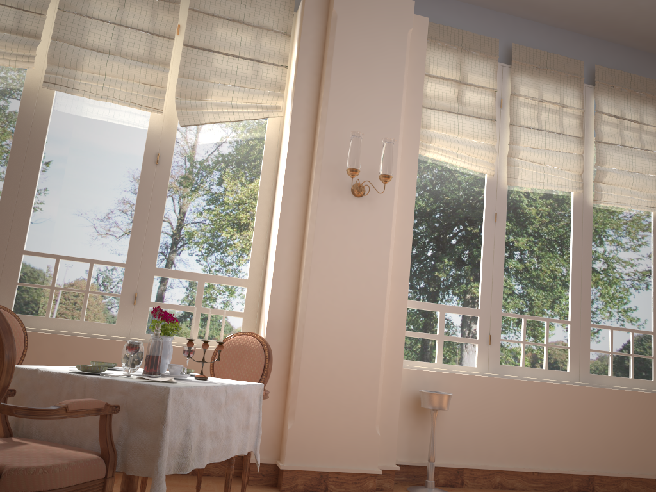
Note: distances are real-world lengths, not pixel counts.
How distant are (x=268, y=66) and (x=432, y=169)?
1.52 metres

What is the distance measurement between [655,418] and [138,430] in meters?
4.28

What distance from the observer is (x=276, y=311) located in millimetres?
3725

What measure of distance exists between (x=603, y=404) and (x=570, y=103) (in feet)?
8.37

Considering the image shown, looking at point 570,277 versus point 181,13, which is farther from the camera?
point 570,277

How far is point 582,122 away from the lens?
4978 millimetres

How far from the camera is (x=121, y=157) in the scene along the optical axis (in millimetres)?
3960

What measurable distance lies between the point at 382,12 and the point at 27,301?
123 inches

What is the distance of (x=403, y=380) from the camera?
409 cm

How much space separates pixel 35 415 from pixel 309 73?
303cm

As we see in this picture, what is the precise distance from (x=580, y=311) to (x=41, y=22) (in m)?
4.59

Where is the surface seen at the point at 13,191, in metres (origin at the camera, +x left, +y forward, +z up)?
(2.07, 3.74, 0.40)

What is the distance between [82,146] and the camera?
3904 mm

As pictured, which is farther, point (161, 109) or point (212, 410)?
point (161, 109)

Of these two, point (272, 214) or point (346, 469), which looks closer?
point (346, 469)

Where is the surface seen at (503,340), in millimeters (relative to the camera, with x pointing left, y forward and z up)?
(-1391, 4509, -695)

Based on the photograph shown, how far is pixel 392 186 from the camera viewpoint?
12.8 ft

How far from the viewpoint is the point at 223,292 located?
13.2 ft

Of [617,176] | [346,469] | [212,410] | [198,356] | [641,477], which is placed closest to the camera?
[212,410]

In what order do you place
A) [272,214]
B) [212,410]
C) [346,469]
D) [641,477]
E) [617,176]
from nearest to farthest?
[212,410] → [346,469] → [272,214] → [641,477] → [617,176]

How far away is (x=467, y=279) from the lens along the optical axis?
14.8 ft

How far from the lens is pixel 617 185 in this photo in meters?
4.96

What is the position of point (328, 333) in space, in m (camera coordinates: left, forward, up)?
(0.00, 3.64, -0.52)
